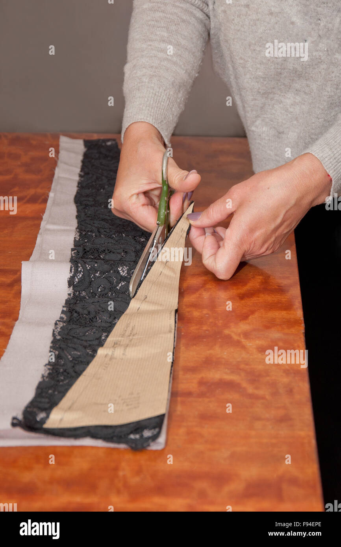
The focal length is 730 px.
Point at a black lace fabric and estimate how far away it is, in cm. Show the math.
Position in the image: (93, 298)
Opposite edges: (80, 436), (108, 139)
Apparent size = sqrt((108 - 80)**2 + (436 - 139)**2) = 298 px
Physical size ~ 38.3 cm
Distance from the camera = focal length * physical size / apparent size = 730 * 38.3 / 298 = 93.8 cm
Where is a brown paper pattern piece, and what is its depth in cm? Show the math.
Position in the image: (130, 354)
Opposite edges: (93, 425), (191, 205)
Apparent size = sqrt((191 - 93)**2 + (425 - 205)**2) = 241 px
Physical size ~ 27.0 cm
Distance from the camera = focal length * physical size / apparent size = 730 * 27.0 / 241 = 81.8 cm
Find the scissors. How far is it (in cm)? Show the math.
Position in the image: (158, 230)
Opposite edges: (131, 297), (171, 150)
Apparent size = sqrt((171 - 131)**2 + (297 - 150)**2) = 152 px
Physical size ~ 20.5 cm
Distance from the camera = focal length * physical size / apparent size = 730 * 20.5 / 152 = 98.5 cm
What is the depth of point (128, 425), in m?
0.760
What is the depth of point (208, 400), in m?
0.810
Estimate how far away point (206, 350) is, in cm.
86.9
